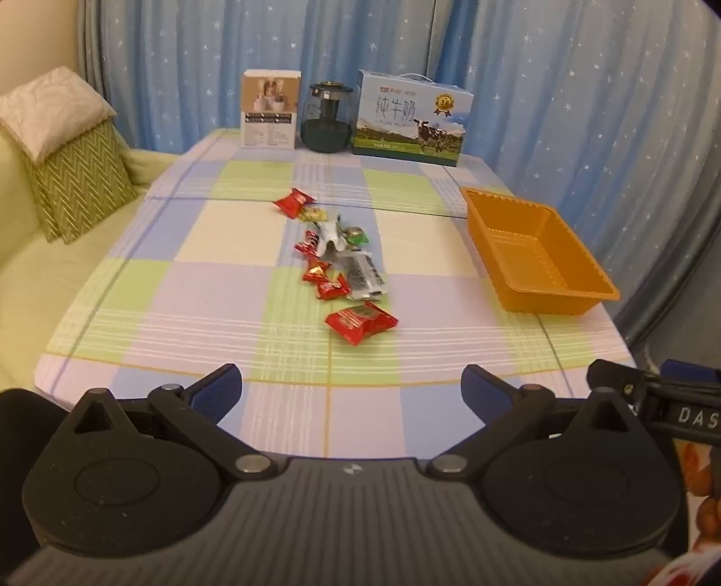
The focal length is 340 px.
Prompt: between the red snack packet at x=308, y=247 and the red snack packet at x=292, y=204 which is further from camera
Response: The red snack packet at x=292, y=204

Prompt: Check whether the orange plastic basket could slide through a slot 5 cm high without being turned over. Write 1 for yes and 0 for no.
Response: 0

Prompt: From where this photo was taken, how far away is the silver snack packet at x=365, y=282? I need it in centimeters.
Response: 40.6 cm

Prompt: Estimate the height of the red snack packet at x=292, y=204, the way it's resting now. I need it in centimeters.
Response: 2.3 cm

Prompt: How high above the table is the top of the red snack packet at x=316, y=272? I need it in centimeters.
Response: 1.7 cm

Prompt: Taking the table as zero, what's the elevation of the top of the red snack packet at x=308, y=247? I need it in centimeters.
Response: 1.8 cm

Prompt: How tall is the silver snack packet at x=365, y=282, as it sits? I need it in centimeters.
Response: 2.2 cm

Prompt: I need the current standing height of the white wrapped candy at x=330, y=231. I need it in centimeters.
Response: 2.6 cm

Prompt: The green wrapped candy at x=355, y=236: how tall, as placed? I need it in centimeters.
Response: 2.3 cm

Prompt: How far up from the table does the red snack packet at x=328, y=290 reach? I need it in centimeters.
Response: 1.9 cm

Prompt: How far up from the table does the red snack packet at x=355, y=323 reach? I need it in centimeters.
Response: 3.3 cm

